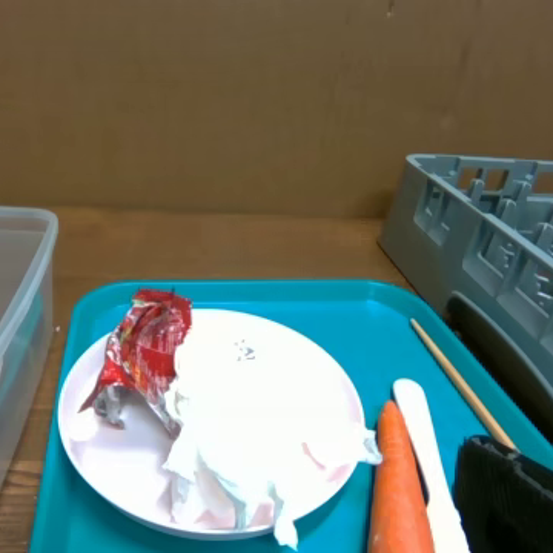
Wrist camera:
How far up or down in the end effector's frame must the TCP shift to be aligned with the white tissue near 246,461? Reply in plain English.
You'd move 116 mm down.
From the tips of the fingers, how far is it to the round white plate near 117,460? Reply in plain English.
Estimated at 208 mm.
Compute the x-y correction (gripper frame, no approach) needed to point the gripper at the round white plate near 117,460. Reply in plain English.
It's 58 mm left and 145 mm down.
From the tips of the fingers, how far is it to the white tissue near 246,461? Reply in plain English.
Estimated at 160 mm.
